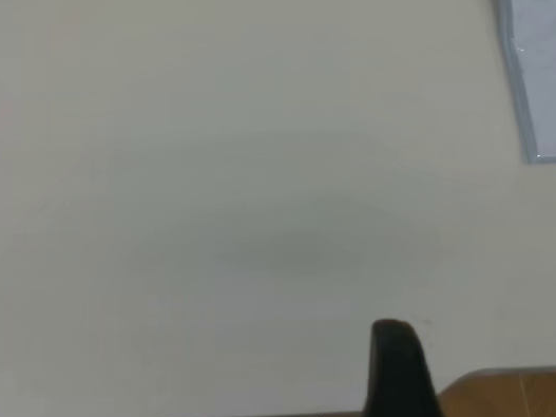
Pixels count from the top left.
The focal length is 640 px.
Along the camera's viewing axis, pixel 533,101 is 55 cm out.
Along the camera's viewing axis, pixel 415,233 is 50 cm out.
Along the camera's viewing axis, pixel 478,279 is 48 cm out.
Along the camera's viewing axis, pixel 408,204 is 51 cm out.
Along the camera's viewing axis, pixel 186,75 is 57 cm out.
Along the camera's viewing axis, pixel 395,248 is 50 cm out.
